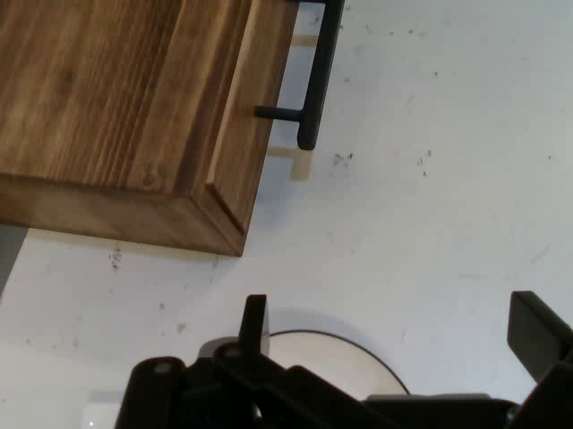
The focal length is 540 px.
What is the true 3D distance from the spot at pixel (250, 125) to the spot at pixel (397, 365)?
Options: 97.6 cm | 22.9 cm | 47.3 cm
22.9 cm
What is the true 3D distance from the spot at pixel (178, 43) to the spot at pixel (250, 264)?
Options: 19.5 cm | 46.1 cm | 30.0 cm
19.5 cm
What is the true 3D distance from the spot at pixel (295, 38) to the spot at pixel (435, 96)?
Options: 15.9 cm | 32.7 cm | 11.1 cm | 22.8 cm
15.9 cm
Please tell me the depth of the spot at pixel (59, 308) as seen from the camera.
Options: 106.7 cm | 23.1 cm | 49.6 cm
49.6 cm
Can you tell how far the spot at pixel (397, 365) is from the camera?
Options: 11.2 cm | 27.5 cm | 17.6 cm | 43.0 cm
43.0 cm
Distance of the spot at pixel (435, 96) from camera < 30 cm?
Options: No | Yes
No
